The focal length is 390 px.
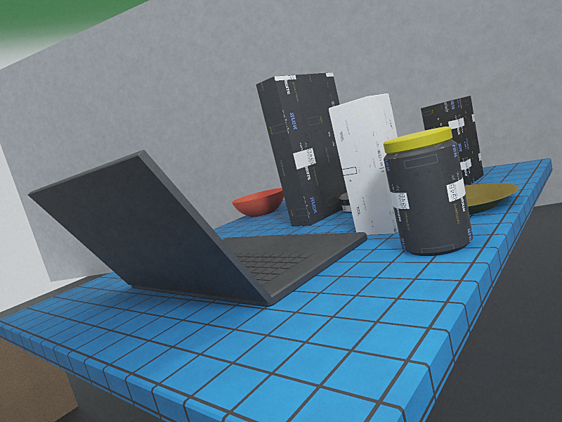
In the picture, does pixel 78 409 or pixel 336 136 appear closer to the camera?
pixel 336 136

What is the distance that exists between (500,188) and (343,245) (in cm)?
29.2

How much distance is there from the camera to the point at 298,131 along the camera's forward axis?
768 millimetres

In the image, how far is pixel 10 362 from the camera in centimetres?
160.7

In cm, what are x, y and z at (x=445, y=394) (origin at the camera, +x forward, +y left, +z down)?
(128.2, -54.5, 60.8)

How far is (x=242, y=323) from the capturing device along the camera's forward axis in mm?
405

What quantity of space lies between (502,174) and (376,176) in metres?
0.393

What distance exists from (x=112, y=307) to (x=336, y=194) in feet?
1.610

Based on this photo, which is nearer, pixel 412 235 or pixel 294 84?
pixel 412 235

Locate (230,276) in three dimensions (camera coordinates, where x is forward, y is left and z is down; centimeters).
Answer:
(41.8, 5.4, 7.0)

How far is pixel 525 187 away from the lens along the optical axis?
65.2 cm

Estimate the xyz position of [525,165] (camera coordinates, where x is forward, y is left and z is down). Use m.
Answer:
(0.825, -0.521, -0.096)

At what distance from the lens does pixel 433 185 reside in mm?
432

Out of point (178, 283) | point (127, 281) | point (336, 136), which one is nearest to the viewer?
point (178, 283)

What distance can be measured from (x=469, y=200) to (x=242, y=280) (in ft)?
1.417

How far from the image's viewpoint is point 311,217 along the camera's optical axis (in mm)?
780

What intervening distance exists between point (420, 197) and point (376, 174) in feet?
0.449

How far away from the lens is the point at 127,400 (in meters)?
0.364

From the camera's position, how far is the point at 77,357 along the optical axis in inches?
16.81

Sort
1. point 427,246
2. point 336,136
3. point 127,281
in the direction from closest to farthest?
point 427,246 < point 336,136 < point 127,281

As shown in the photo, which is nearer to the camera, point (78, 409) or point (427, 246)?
point (427, 246)

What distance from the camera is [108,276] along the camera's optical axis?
78.5 centimetres

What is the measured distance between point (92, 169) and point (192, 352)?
0.209m
